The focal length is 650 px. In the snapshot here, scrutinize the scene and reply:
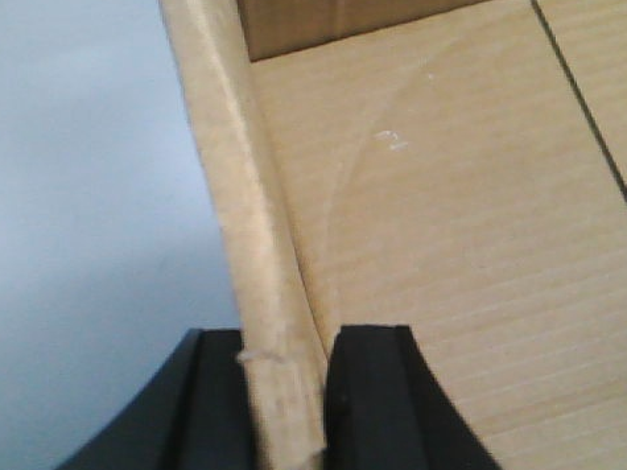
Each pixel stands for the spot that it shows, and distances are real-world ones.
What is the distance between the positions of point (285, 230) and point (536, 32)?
0.261 metres

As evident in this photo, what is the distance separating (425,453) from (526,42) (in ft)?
0.921

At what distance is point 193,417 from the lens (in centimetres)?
8.8

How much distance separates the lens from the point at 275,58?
311mm

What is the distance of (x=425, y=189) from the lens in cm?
29.3

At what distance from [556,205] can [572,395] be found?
0.080 meters

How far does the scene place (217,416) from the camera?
88 mm

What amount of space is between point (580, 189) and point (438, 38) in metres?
0.096

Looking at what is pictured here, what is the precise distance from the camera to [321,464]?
8.8 cm

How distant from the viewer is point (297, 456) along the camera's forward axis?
8.4 centimetres

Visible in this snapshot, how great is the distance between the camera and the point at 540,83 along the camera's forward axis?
1.022ft

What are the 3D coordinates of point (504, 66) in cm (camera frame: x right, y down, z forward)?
(9.2, -8.1, 31.3)

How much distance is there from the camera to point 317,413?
0.089 metres

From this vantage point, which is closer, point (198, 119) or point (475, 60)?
point (198, 119)

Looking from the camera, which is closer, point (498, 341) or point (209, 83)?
point (209, 83)

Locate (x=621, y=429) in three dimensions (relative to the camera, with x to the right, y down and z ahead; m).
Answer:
(0.119, 0.075, 0.267)

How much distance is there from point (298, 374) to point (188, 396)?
1.5 cm

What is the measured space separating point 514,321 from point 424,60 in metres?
0.128

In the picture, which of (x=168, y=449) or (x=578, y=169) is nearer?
(x=168, y=449)

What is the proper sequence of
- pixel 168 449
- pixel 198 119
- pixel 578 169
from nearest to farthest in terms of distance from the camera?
pixel 168 449 → pixel 198 119 → pixel 578 169

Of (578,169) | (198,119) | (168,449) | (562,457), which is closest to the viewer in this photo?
(168,449)

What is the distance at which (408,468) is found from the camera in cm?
7.6

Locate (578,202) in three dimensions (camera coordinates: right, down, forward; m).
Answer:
(0.117, -0.015, 0.295)
